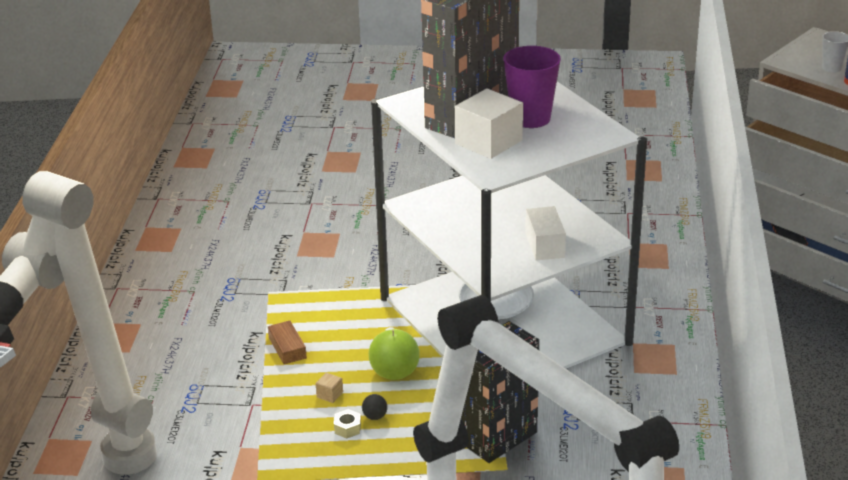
(1) which one closer to camera, the spot at (755, 54) or the nut at pixel (347, 424)?
[1] the spot at (755, 54)
[2] the nut at pixel (347, 424)
Solution: [2]
(2) which one closer to camera, the spot at (439, 277) or the spot at (57, 17)?
[1] the spot at (57, 17)
[2] the spot at (439, 277)
Solution: [2]
(3) Give me the depth of the ball at pixel (374, 407).
[1] 1.1m
[2] 8.8m
[3] 4.5m
[4] 2.3m
Solution: [4]
(4) Depth estimate for the block at pixel (287, 342), please.
[1] 0.8m
[2] 2.4m
[3] 1.4m
[4] 0.4m
Solution: [2]
(5) Give me the range from the camera to the spot at (365, 403).
[1] 2.3m
[2] 3.6m
Solution: [1]
